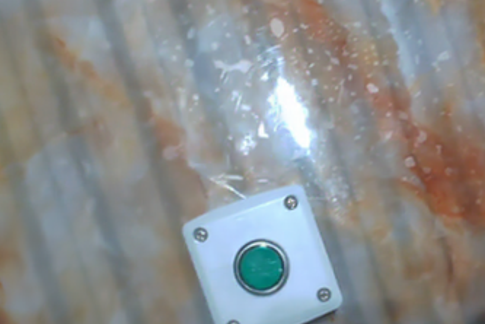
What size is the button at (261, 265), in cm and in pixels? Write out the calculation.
Actual size ≈ 2.8 cm
Opposite edges: (261, 240), (261, 294)
Size in the image = 294 − 240 = 54 px
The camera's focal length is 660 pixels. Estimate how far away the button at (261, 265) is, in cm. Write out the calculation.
Depth = focal length × actual size ÷ size in the image = 660 × 2.8 ÷ 54 = 34.2 cm
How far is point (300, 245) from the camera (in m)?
0.351
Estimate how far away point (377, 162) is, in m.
0.425
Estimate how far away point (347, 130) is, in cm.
42.5
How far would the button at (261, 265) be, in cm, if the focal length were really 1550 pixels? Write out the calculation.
Depth = focal length × actual size ÷ size in the image = 1550 × 2.8 ÷ 54 = 80.4 cm
